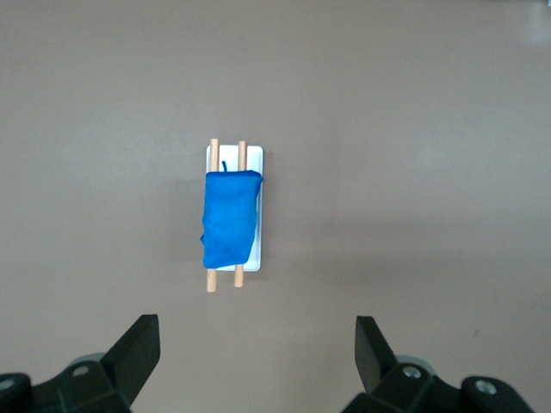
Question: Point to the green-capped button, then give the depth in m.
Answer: can't see any green-capped button

